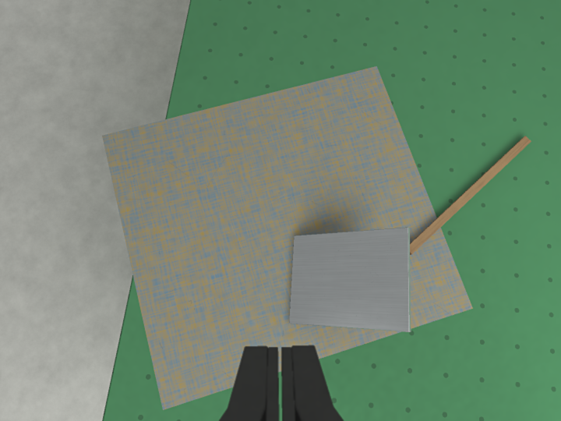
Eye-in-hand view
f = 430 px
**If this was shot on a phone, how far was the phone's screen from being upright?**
about 76 deg

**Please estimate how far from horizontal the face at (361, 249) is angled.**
about 39 deg

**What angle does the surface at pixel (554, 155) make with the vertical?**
about 90 deg

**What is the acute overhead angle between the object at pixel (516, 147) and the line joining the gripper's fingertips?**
about 41 deg

